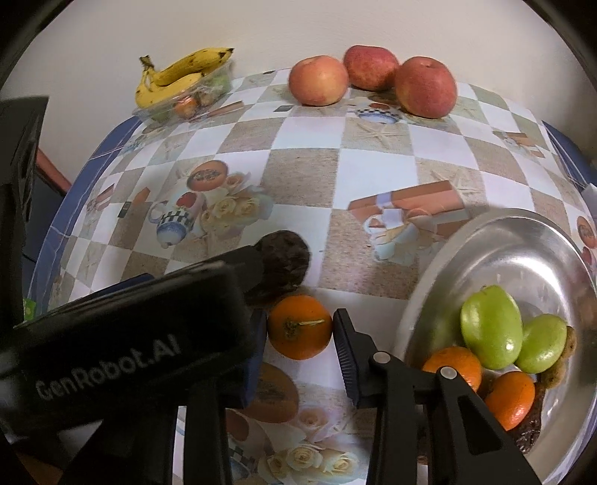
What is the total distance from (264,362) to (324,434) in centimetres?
6.1

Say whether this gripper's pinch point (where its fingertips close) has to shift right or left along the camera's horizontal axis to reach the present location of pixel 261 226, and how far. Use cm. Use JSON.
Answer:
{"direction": "left", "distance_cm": 2.9}

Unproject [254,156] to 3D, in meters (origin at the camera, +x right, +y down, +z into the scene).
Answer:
(-0.042, -0.099, 0.208)

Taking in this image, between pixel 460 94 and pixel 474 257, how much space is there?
11.31 inches

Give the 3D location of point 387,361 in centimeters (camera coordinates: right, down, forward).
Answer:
(3.4, 4.0, 7.5)

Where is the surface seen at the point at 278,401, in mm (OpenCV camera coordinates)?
(-12, 90, 122)

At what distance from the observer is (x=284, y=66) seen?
308 millimetres

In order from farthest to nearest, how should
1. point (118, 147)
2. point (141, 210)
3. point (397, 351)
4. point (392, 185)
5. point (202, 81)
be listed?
point (118, 147), point (202, 81), point (141, 210), point (392, 185), point (397, 351)

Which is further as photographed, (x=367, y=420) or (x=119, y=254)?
(x=119, y=254)

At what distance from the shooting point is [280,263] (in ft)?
0.426

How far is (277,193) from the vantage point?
0.185 meters

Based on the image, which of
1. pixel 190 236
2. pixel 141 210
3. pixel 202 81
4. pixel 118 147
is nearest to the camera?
pixel 190 236

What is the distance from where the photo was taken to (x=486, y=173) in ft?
0.479

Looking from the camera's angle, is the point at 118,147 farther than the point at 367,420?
Yes

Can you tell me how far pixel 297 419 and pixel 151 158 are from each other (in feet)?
1.184

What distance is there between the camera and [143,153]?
0.939 ft

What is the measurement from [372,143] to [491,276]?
0.152 m

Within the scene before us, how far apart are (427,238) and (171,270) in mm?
207

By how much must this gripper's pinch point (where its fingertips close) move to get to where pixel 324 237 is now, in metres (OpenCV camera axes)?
(0.018, -0.050, 0.033)

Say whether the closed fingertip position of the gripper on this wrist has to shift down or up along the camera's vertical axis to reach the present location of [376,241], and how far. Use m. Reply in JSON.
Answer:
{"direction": "up", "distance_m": 0.047}

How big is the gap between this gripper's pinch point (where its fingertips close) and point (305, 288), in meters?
0.026

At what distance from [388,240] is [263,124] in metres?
0.191

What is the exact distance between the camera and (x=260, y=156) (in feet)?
0.678

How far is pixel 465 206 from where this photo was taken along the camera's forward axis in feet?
0.466

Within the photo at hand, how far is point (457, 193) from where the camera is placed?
14.7cm

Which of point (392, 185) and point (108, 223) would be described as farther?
point (108, 223)

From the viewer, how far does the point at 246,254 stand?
0.103 m
